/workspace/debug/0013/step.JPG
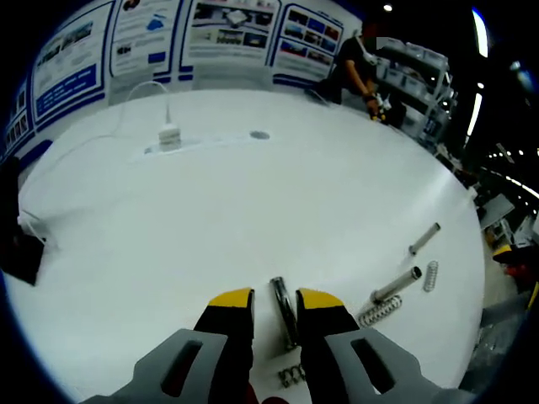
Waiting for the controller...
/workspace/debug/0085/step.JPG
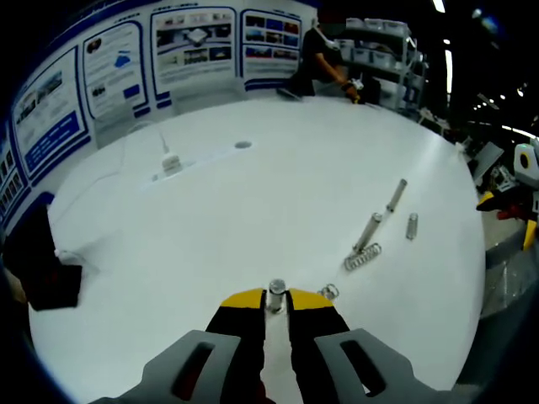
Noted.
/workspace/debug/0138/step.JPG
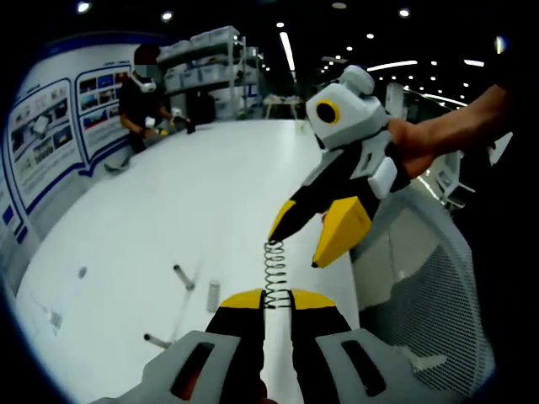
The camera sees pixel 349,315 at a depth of 21 cm.
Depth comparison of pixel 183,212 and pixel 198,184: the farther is pixel 198,184.
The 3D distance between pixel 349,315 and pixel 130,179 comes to 89 cm.
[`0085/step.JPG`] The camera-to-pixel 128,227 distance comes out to 21 cm.
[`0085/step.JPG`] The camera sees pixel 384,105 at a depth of 168 cm.
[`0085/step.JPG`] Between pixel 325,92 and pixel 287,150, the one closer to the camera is pixel 287,150.
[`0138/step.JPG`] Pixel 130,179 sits 61 cm from the camera.
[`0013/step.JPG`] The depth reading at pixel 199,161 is 24 cm.
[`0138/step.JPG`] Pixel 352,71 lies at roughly 13 cm from the camera.
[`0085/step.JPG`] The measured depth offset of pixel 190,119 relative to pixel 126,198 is 36 cm.
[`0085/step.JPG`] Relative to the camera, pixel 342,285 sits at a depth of 17 cm.
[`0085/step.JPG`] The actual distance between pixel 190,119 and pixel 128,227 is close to 57 cm.
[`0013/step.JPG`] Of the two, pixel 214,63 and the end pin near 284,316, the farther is pixel 214,63.
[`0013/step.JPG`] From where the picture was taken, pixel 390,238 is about 20 cm away.
